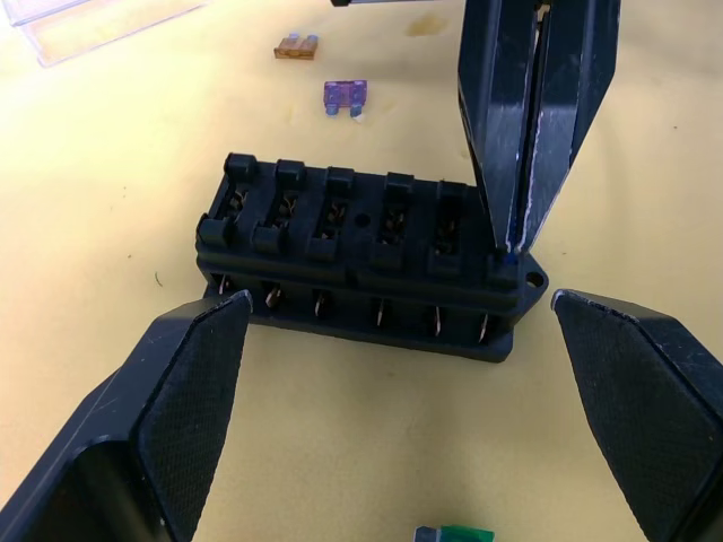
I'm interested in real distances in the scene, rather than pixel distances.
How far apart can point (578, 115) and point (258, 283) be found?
0.338 ft

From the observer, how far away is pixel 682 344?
0.228ft

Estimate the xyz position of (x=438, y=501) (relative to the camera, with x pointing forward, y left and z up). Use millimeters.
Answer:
(121, -22, -66)

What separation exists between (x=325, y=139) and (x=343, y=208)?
0.223 feet

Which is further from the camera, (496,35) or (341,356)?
(341,356)

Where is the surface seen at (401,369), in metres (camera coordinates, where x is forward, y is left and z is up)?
(0.144, -0.013, -0.034)

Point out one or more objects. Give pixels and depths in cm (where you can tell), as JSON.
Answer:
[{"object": "fuse box", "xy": [362, 254], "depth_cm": 13.0}, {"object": "green fuse", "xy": [454, 533]}]

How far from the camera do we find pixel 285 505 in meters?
0.127

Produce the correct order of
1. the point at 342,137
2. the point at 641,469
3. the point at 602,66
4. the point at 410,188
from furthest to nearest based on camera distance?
the point at 342,137 → the point at 410,188 → the point at 602,66 → the point at 641,469

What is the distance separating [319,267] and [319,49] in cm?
15.2

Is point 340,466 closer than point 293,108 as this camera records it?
Yes

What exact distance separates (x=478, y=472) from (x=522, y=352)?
0.040 m

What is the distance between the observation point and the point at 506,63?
0.098 metres

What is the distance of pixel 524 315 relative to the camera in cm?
14.9

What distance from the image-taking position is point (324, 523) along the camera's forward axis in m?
0.123

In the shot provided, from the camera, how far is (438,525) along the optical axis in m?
0.118

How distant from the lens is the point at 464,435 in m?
0.130

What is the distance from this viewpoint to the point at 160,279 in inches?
6.57
